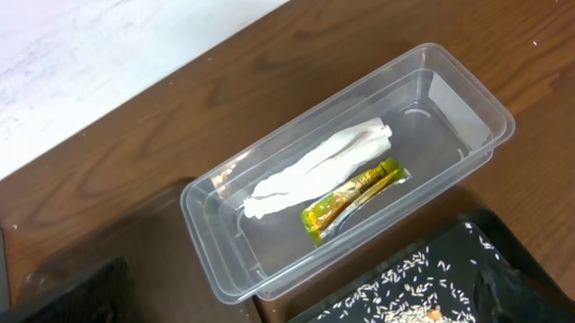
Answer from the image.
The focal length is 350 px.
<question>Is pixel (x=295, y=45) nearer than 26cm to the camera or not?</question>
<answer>No.</answer>
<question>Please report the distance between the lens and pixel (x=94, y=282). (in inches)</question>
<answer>3.2in.</answer>
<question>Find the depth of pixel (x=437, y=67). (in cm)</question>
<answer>36.8cm.</answer>
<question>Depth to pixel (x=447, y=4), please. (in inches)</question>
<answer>19.2in.</answer>
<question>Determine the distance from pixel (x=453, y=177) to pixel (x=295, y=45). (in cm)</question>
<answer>29.6cm.</answer>
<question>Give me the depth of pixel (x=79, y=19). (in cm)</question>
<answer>42.9cm.</answer>
